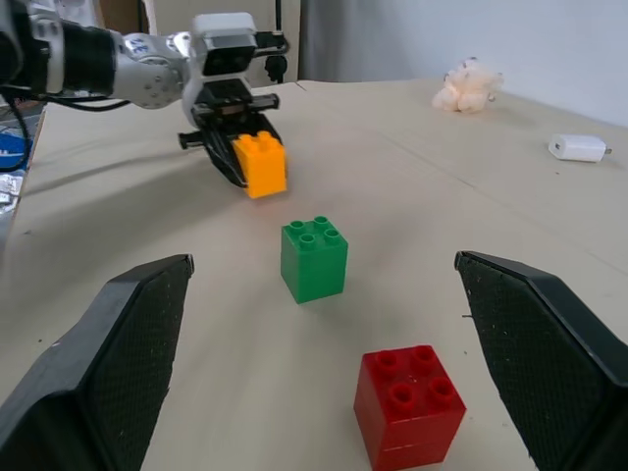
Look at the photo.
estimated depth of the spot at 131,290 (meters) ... 0.07
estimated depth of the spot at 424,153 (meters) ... 0.46
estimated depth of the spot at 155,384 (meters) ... 0.08
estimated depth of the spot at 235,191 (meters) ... 0.35
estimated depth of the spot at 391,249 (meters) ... 0.29
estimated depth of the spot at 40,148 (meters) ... 0.42
